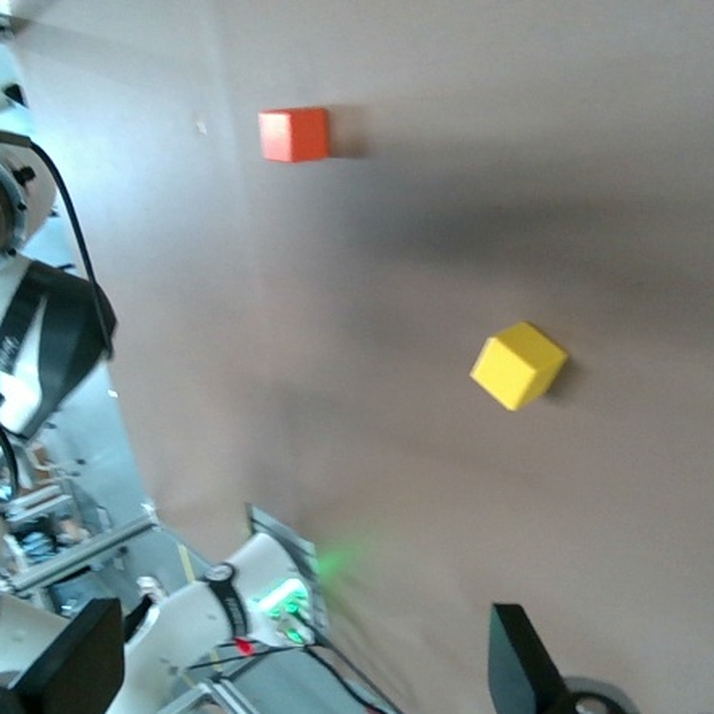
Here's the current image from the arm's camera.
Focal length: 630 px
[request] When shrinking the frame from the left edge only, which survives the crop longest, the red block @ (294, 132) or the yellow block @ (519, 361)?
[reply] the yellow block
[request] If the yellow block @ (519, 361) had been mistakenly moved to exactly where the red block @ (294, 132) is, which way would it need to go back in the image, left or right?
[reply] right
